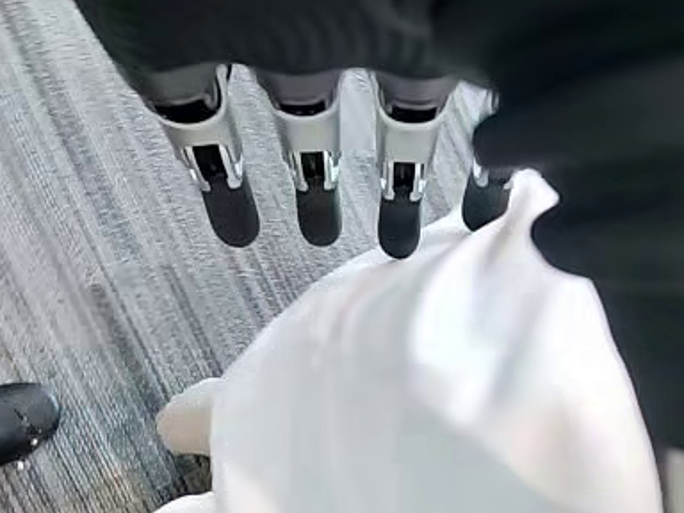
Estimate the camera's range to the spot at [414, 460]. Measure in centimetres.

15.3cm.

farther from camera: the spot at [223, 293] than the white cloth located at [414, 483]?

Yes.

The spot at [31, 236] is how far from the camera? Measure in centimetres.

54.9cm.

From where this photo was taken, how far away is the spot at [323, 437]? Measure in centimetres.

17.5cm.

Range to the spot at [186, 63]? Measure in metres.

0.086m.

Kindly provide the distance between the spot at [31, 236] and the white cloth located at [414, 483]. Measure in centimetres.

52.3cm.

